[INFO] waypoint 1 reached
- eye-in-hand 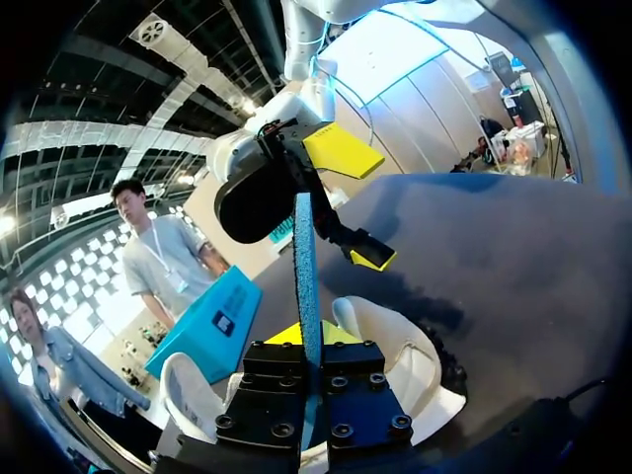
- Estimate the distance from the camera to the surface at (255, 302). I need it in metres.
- 0.613 m, roughly.
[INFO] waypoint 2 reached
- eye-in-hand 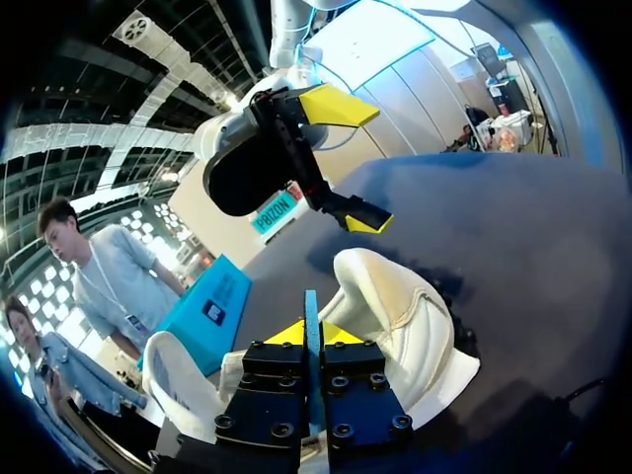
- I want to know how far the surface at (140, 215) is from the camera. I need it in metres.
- The depth is 4.831 m.
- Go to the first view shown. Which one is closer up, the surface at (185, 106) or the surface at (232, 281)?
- That's the surface at (232, 281).
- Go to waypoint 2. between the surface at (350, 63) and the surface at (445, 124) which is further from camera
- The surface at (445, 124) is deeper.
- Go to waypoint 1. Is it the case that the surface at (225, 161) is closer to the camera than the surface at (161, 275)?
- yep
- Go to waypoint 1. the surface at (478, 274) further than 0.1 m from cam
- yep
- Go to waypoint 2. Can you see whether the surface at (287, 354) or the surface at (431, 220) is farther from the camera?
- Looks like the surface at (431, 220).
